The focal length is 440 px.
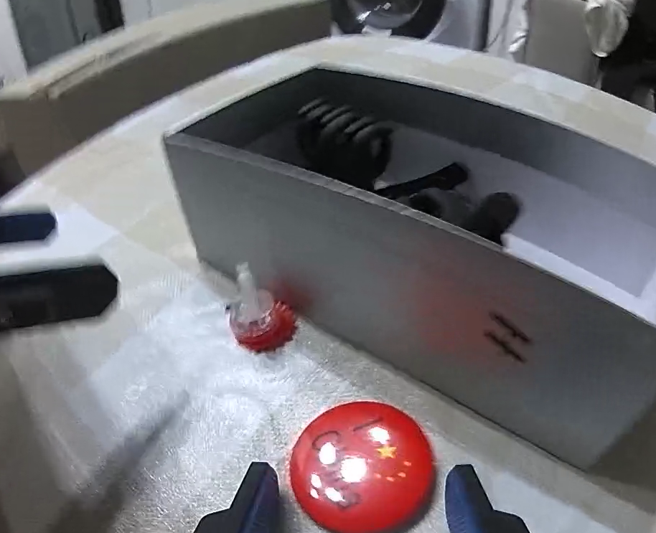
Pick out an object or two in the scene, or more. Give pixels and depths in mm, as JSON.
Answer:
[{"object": "grey box", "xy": [423, 293], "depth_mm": 115}, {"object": "round red badge", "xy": [361, 479], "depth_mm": 110}]

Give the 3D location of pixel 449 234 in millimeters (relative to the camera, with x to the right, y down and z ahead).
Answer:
(28, -8, 99)

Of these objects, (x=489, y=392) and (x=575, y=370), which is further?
(x=489, y=392)

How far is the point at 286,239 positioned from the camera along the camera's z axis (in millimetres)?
143

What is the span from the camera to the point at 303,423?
5.24 inches

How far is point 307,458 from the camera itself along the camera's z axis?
11.7cm

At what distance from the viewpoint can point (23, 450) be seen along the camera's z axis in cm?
12.9

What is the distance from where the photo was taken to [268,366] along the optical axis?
0.496 ft

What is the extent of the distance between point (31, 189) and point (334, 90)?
25.0 centimetres

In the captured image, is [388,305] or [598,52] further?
[598,52]

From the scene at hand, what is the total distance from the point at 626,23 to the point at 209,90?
36.75 inches

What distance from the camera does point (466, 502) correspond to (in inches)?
3.43

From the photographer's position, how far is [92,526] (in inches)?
4.25

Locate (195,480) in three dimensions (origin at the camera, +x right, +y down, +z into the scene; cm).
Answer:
(-4.2, 6.4, 12.0)

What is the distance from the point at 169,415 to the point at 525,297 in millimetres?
118

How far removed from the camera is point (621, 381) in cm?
8.5

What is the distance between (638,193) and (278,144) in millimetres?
160

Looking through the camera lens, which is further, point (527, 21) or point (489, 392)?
point (527, 21)
